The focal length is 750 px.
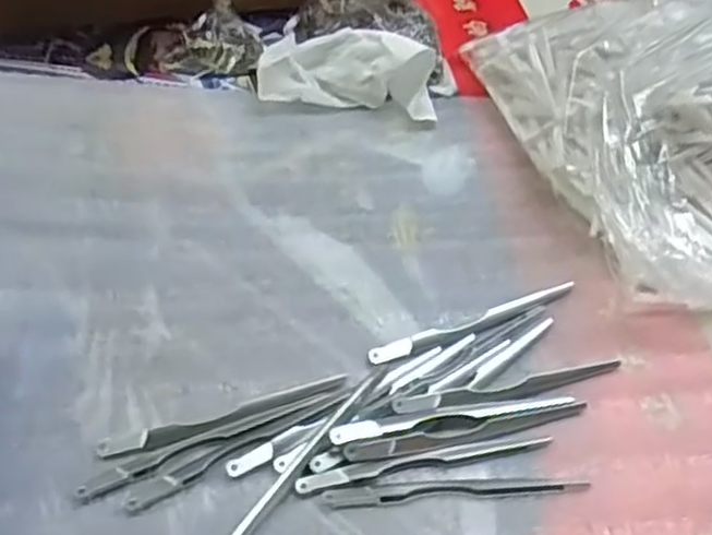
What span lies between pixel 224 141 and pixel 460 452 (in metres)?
0.21

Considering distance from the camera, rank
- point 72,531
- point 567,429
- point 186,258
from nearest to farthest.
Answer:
1. point 72,531
2. point 567,429
3. point 186,258

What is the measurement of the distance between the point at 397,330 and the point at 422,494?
3.06 inches

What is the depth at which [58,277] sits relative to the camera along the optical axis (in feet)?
1.14

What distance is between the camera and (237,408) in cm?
31.3

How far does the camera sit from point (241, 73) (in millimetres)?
451

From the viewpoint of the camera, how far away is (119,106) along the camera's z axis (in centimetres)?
39.3

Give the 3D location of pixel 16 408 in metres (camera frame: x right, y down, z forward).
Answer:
(-0.140, 0.058, 0.308)

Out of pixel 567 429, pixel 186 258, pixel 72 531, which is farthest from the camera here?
pixel 186 258

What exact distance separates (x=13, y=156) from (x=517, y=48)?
0.889 feet

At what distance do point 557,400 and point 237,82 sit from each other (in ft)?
0.86

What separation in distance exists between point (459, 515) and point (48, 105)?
28.4 centimetres

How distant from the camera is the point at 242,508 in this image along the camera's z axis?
285 mm

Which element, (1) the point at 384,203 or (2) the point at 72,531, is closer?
(2) the point at 72,531

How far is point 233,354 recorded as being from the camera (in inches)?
13.05

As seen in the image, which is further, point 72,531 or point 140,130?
point 140,130

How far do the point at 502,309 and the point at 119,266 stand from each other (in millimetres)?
180

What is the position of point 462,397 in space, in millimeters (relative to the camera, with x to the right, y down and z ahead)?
(44, 54, 308)

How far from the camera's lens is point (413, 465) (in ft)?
0.97

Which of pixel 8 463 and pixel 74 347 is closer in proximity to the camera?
pixel 8 463

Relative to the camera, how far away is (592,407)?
0.31 meters

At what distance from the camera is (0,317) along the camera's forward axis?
1.080ft

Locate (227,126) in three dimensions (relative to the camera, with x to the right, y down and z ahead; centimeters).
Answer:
(-6.9, -7.6, 40.2)
